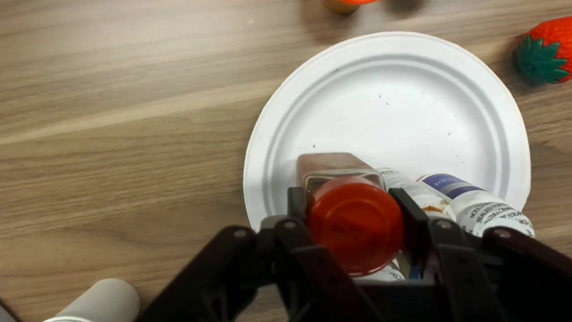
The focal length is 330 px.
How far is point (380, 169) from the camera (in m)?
0.262
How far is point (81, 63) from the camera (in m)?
0.243
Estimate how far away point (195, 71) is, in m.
0.248
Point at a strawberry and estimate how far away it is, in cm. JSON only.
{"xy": [543, 52], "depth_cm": 22.1}
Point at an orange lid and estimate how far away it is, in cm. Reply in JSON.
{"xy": [354, 220], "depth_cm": 14.3}
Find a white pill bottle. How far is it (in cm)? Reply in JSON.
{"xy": [481, 210], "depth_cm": 19.4}
